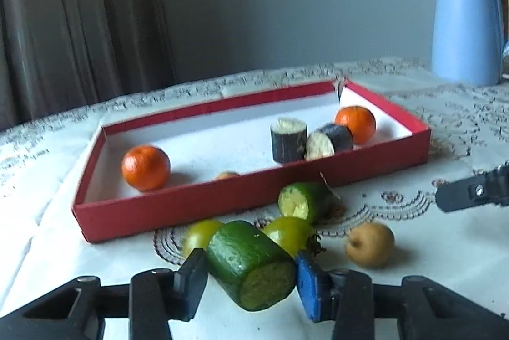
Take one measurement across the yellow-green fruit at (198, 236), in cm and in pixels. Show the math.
Physical span ~ 2.8 cm
Edges: (184, 256), (211, 219)
Apparent span = sqrt((211 - 184)**2 + (256 - 219)**2) = 46 px
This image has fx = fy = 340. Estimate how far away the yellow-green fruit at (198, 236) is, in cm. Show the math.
Depth = focal length * physical span / apparent span = 340 * 2.8 / 46 = 20.7 cm
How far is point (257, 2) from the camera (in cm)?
113.5
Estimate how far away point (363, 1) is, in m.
1.039
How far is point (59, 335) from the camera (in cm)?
6.1
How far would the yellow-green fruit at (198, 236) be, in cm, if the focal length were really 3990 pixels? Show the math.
Depth = focal length * physical span / apparent span = 3990 * 2.8 / 46 = 242.9 cm
